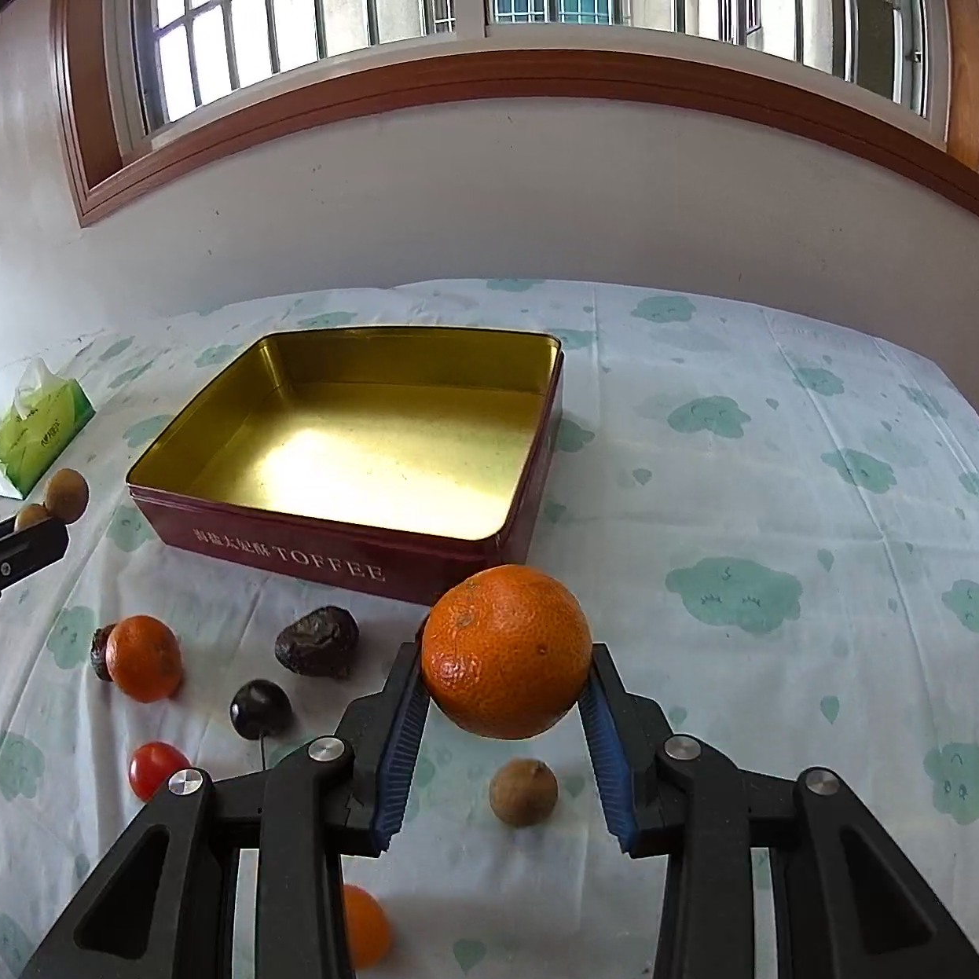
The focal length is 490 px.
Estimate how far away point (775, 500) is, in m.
0.256
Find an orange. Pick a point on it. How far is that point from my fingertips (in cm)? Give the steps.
Where the fingertips would meet: pixel (507, 667), depth ≈ 12.9 cm
Orange: pixel (507, 639), depth ≈ 9.6 cm
Ahead = object depth − fingertip depth = 9.6 − 12.9 = -3.3 cm
Right of the fingertips ≈ 0.0 cm
Down from the fingertips ≈ -1.5 cm
Distance = √(ahead² + right² + down²) = √((-3.3)² + 0.0² + (-1.5)²) = 3.6 cm
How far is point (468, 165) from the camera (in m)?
0.470
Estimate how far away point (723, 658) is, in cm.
19.5
